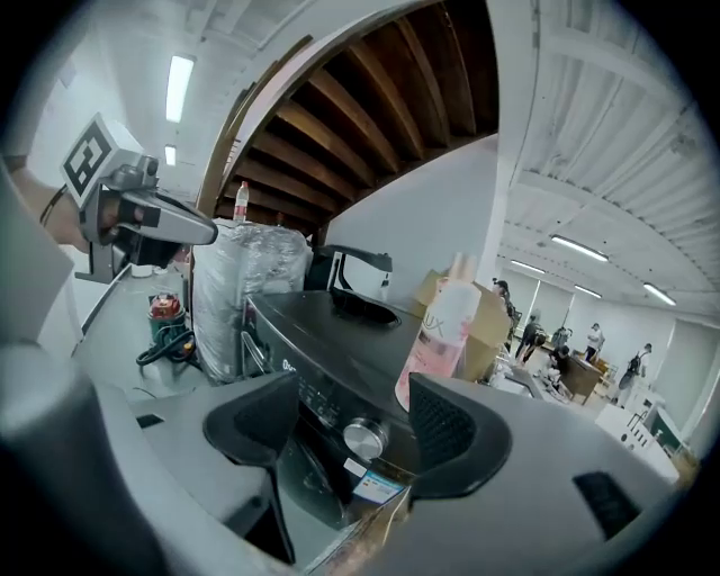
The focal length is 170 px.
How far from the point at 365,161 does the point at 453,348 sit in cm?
172.0

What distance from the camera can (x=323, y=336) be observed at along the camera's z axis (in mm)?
359

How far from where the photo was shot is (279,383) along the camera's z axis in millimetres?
78

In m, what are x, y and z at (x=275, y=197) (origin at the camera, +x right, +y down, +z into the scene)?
(-0.832, -0.914, 1.477)

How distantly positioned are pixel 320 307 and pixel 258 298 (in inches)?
7.75

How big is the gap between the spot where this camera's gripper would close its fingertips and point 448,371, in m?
0.138

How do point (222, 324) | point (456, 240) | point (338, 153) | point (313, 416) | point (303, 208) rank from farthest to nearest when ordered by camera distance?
point (303, 208) → point (456, 240) → point (338, 153) → point (222, 324) → point (313, 416)

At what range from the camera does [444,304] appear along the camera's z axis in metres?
0.177

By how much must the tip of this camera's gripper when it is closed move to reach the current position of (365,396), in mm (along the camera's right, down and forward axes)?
(16, 99, 108)

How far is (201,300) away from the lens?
71.9 cm

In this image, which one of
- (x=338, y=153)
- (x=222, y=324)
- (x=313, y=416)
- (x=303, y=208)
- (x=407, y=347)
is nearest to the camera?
(x=313, y=416)

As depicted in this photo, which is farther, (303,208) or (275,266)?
(303,208)

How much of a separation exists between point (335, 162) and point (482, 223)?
1.373 meters

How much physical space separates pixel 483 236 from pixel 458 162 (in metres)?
0.733

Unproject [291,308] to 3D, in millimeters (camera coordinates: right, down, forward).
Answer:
(-191, 58, 467)

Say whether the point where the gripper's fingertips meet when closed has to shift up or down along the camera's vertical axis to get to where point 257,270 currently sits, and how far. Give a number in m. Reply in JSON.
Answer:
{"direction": "up", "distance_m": 0.139}

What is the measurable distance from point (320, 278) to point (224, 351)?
0.892m

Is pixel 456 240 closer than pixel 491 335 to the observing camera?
No

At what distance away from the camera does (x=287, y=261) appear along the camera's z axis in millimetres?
864

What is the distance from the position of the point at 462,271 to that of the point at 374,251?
1.652 m

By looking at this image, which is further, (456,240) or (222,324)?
(456,240)

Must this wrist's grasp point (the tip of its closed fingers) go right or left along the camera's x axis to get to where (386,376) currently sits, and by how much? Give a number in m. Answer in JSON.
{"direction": "right", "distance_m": 0.055}

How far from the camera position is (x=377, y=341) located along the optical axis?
39.8 centimetres

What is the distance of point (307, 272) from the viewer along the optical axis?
1.481 meters

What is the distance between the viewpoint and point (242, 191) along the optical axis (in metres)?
0.751

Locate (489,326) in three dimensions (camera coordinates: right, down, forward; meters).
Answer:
(0.705, 0.205, 0.764)

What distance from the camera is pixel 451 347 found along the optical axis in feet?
0.549
